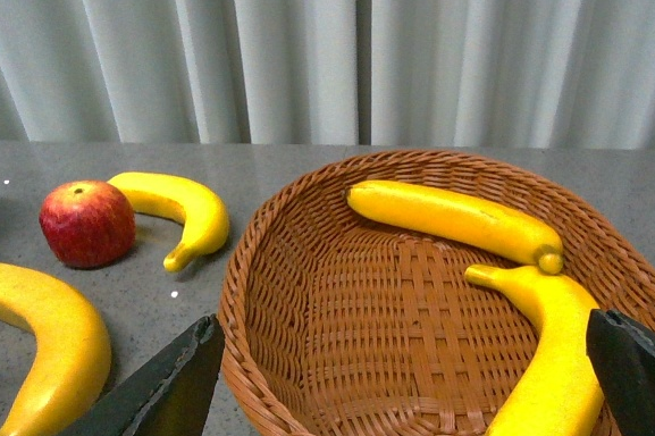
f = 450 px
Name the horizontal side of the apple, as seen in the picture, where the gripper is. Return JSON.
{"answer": "right"}
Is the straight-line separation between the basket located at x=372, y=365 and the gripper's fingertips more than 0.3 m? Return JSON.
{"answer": false}
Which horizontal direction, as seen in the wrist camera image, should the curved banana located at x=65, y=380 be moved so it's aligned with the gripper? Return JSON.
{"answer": "right"}
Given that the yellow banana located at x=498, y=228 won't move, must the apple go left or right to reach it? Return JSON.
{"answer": "right"}
